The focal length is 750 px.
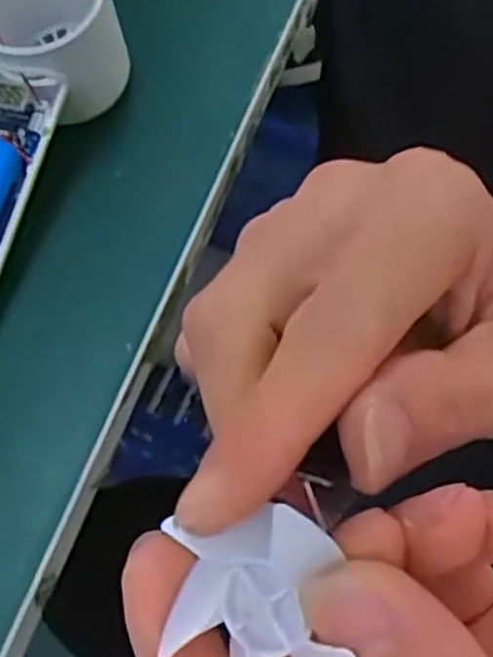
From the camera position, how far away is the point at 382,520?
135 millimetres

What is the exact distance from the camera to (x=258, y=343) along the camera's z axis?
0.15 metres

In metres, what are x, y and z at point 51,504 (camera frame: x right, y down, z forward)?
(-0.144, 0.130, 0.546)

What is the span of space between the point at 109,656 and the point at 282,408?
431 mm

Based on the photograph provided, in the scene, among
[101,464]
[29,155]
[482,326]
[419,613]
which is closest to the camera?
[419,613]

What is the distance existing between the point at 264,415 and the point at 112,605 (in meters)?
0.42

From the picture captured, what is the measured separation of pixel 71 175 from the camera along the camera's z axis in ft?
1.01

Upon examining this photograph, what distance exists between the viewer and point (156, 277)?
319 mm

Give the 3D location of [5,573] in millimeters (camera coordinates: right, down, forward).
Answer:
(-174, 177, 533)

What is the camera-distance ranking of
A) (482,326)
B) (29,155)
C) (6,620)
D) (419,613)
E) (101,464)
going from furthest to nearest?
(6,620) > (29,155) > (101,464) > (482,326) > (419,613)

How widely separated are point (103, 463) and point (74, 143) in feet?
0.45

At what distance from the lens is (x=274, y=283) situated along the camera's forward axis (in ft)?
0.51

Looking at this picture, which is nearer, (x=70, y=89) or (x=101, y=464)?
(x=101, y=464)

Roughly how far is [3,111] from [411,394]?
22.0 cm

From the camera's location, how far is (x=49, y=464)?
1.792 ft

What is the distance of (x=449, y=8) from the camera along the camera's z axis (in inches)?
16.80

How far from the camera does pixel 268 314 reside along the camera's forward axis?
152 millimetres

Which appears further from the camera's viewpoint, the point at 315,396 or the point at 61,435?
the point at 61,435

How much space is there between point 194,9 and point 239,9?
27 millimetres

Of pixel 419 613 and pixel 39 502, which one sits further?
pixel 39 502

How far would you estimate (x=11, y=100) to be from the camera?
294mm

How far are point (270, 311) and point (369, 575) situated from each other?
0.179ft

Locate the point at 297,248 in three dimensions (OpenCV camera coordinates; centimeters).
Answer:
(1.1, -1.7, 15.9)
